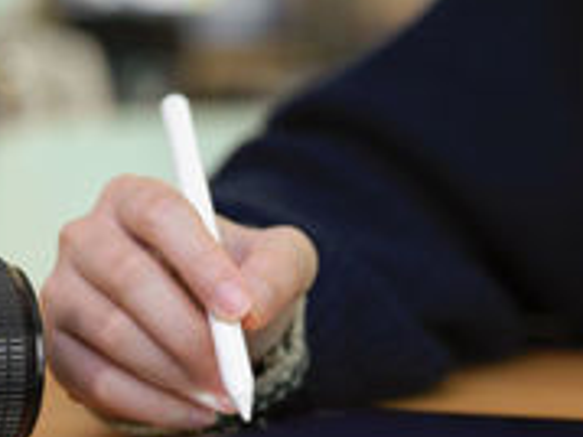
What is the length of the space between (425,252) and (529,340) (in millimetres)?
131

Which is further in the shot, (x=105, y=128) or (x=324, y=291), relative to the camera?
(x=105, y=128)

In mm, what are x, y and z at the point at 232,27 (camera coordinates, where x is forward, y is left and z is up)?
(4302, 116, 380)

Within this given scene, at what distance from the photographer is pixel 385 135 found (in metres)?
1.21

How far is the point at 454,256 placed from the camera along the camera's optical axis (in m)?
1.15

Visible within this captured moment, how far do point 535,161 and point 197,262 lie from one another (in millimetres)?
461

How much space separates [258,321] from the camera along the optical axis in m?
0.83

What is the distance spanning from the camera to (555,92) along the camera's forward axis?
1.25 m

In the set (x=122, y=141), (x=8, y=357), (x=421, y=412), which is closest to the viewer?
(x=8, y=357)

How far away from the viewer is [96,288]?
85cm

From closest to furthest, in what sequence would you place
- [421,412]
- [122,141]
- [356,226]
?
[421,412], [356,226], [122,141]

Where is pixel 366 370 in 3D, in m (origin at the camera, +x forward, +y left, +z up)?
(0.93, -0.03, -0.07)

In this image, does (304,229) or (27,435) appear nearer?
(27,435)

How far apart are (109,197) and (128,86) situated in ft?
10.6

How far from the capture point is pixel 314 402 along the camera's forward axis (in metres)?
0.90

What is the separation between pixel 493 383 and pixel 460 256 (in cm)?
17

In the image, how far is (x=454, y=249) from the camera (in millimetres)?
1179

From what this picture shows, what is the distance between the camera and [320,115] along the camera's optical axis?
1224 mm

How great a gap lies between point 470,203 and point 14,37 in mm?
2271

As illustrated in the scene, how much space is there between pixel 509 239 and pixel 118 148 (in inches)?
17.5

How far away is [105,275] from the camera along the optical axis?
84cm

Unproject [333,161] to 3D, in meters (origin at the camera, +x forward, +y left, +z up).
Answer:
(1.16, -0.02, 0.03)

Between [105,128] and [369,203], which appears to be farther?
[105,128]
